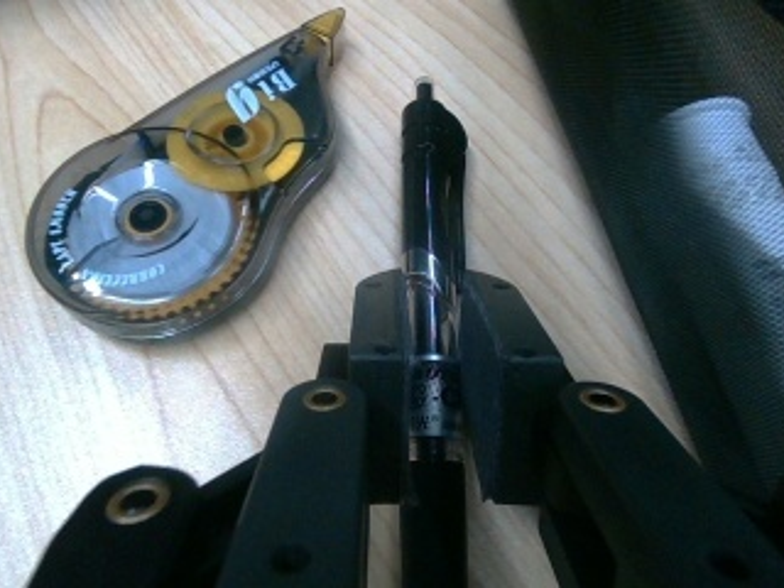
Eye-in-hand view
Q1. How long does the correction tape at <165, 211> measure from end to end?
a) 7.0 cm
b) 3.7 cm
A1. a) 7.0 cm

